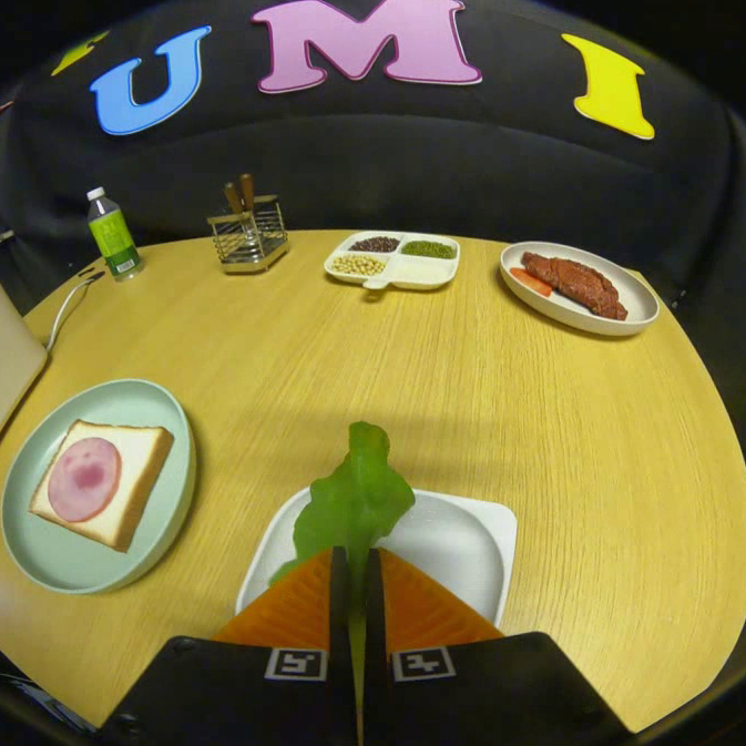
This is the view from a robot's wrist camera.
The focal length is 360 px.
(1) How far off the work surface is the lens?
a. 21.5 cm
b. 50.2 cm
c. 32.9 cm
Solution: a. 21.5 cm
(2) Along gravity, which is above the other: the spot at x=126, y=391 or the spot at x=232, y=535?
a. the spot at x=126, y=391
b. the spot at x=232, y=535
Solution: a. the spot at x=126, y=391
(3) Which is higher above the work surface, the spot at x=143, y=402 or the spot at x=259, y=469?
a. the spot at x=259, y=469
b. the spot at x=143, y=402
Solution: b. the spot at x=143, y=402
